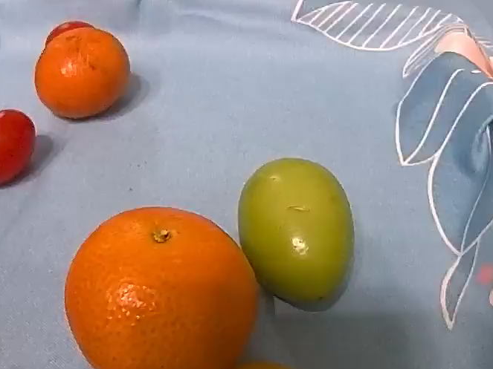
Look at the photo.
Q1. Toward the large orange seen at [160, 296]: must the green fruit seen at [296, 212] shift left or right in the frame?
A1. left

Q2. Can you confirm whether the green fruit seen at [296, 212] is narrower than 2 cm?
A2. Nope

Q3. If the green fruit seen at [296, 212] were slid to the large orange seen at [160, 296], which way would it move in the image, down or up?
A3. down

